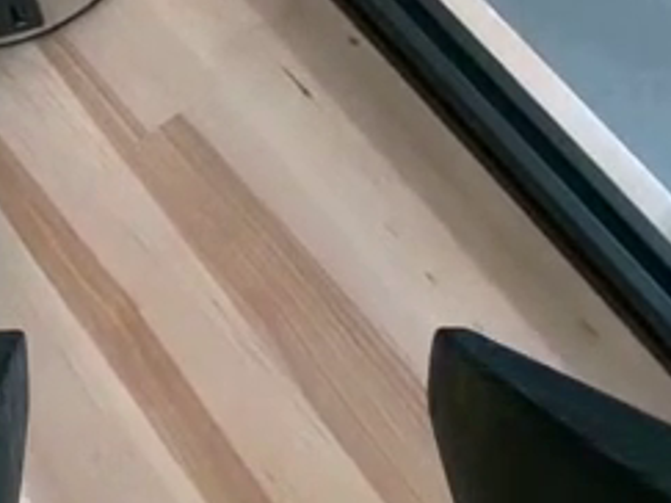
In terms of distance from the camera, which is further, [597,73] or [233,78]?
[597,73]

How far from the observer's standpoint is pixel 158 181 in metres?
0.303

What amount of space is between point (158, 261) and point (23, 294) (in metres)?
0.046

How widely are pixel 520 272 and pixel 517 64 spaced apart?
0.239ft

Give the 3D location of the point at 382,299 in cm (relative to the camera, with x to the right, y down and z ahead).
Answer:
(1.4, 1.6, 30.3)

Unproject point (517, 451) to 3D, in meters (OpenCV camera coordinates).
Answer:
(0.017, 0.019, 0.092)

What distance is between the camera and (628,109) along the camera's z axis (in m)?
1.297

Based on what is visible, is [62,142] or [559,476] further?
[62,142]

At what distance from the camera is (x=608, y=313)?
1.029 ft

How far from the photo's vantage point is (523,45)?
333 mm

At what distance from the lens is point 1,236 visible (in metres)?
0.289

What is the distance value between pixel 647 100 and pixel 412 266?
42.95 inches

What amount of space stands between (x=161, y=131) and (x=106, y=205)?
0.033 metres

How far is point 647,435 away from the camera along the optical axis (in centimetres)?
8.4

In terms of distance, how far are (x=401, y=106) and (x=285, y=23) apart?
5.2 cm

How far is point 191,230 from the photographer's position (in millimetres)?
300

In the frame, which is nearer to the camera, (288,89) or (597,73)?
(288,89)

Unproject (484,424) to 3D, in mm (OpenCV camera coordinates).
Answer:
(15, 18, 97)

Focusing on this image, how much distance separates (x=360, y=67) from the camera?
32.6 cm

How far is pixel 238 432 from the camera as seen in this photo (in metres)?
0.284

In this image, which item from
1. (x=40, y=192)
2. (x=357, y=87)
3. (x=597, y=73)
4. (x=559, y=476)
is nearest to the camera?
(x=559, y=476)

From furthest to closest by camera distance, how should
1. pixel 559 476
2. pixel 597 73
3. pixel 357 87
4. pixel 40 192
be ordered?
1. pixel 597 73
2. pixel 357 87
3. pixel 40 192
4. pixel 559 476

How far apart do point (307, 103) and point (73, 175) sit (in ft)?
0.283
